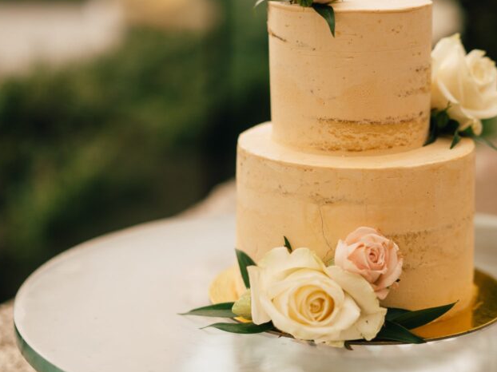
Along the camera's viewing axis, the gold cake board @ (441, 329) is 0.874 metres out.
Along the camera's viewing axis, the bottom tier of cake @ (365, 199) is 0.864 metres out.
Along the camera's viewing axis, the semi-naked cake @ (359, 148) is 0.888 metres out.
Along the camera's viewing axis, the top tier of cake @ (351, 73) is 0.870 metres out.
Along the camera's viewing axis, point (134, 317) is 0.870 metres out.
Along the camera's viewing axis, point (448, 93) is 0.927 metres out.
